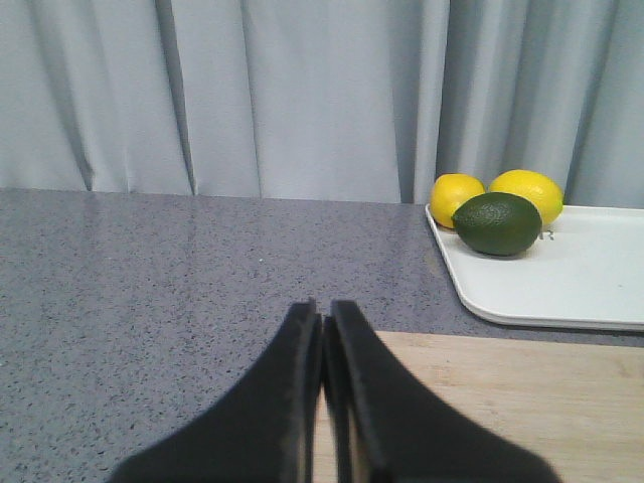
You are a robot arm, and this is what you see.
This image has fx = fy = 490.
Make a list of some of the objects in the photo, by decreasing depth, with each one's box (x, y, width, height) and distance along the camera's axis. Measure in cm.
1. white curtain: [0, 0, 644, 207], 61.7 cm
2. yellow lemon: [430, 173, 55, 55], 56.2 cm
3. yellow lemon: [489, 169, 75, 55], 55.9 cm
4. white tray: [426, 205, 218, 126], 49.5 cm
5. dark green avocado: [452, 192, 90, 65], 49.0 cm
6. light wooden board: [314, 332, 330, 151], 30.1 cm

